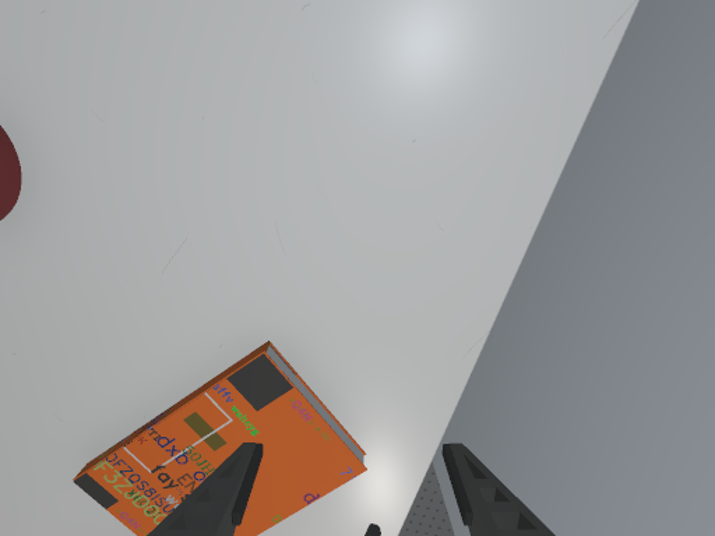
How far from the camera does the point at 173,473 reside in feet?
0.952

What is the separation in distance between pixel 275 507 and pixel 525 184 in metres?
0.324

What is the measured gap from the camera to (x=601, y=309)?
2.024ft

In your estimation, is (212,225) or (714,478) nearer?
(212,225)

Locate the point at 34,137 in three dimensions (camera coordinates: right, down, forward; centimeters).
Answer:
(-21.1, -8.5, 23.6)

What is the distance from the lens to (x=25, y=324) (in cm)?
27.0

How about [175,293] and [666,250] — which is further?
[666,250]

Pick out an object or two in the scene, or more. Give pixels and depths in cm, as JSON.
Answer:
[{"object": "book", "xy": [212, 433], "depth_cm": 28.1}]

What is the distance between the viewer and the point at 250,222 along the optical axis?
256 millimetres

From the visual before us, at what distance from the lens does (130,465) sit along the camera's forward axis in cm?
28.6

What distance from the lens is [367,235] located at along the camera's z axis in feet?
0.858

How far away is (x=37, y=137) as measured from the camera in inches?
9.29

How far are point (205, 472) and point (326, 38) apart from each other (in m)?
0.331

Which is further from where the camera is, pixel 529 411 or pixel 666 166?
pixel 529 411

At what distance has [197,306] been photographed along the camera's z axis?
0.271m

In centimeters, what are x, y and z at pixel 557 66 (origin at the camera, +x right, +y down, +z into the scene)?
(13.1, -13.2, 23.6)

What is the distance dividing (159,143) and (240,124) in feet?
0.181

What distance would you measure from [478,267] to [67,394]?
33.6cm
